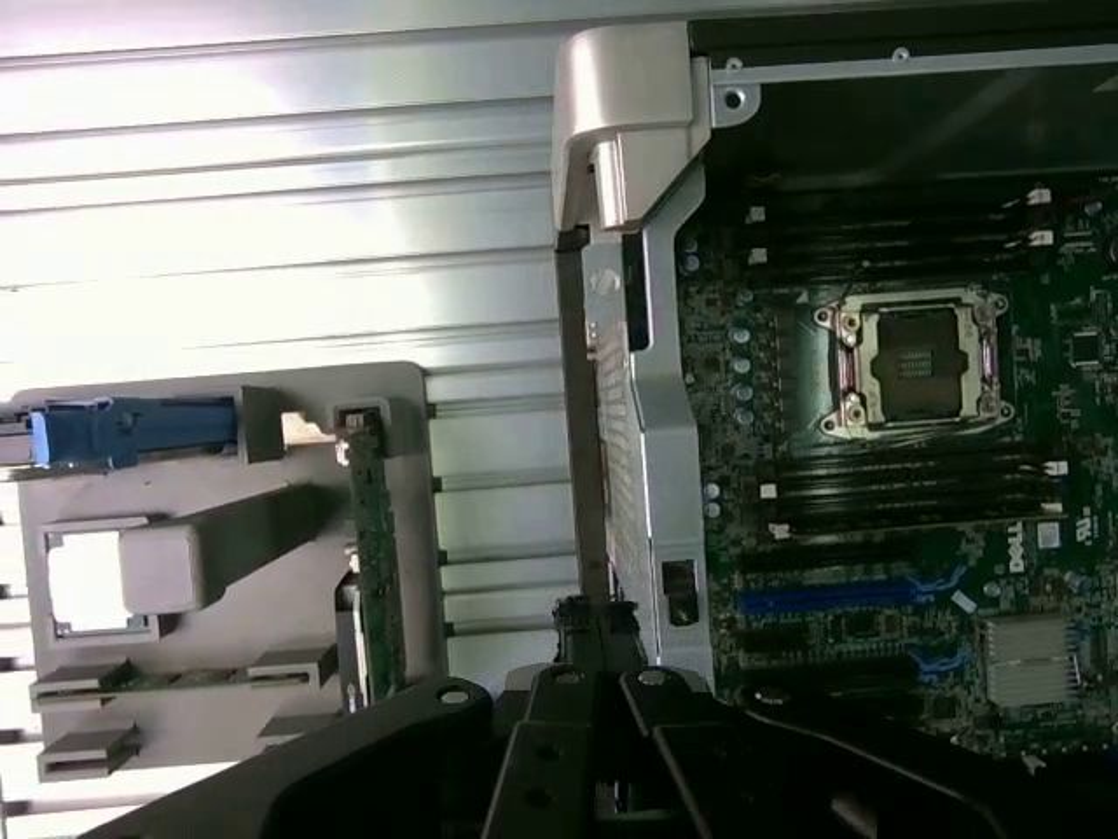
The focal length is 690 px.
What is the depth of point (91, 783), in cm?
37.7
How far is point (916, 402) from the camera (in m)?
0.354
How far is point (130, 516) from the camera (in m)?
0.356
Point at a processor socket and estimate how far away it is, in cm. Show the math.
Pixel: (914, 359)
Endpoints: (832, 369), (996, 358)
Size in the image = sqrt((996 - 832)**2 + (369 - 358)**2) = 164 px
True size ~ 8.5 cm
Distance from the camera = focal length * true size / size in the image = 690 * 8.5 / 164 = 35.8 cm
